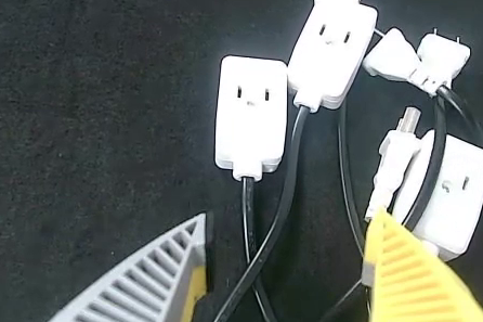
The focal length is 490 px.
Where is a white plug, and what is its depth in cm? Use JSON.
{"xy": [252, 92], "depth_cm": 21.1}
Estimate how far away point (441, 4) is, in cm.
27.5
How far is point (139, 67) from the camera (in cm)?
23.6
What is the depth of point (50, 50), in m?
0.235
